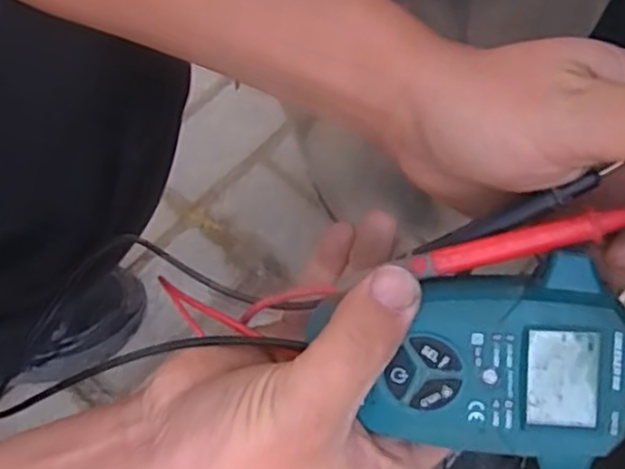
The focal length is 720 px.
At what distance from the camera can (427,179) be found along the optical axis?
0.902ft

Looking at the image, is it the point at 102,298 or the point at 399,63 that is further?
the point at 102,298

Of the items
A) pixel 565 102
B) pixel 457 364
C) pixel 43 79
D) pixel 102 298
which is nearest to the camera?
pixel 565 102

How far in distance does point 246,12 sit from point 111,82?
0.432 ft

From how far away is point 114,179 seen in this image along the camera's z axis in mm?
382

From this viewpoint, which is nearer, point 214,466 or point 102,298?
point 214,466

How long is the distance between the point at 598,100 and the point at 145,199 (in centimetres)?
24.4

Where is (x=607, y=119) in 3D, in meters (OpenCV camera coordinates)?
(0.088, -0.034, 0.215)

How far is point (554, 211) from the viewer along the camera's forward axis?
0.790 ft

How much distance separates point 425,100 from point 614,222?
74mm

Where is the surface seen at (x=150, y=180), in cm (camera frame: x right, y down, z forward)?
(-8.7, -2.9, 38.3)

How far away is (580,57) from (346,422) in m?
0.14

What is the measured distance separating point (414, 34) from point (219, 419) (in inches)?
5.88

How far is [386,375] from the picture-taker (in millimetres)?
247

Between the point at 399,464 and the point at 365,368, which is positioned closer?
the point at 365,368

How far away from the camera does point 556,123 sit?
8.69 inches

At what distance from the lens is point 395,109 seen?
10.23 inches

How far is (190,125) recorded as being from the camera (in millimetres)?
831

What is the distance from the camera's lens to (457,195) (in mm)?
273

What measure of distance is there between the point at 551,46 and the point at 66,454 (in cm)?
21.7

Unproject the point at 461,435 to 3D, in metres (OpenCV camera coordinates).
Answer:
(0.051, 0.069, 0.248)

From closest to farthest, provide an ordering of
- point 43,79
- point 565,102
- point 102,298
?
1. point 565,102
2. point 43,79
3. point 102,298

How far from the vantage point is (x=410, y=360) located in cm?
24.6
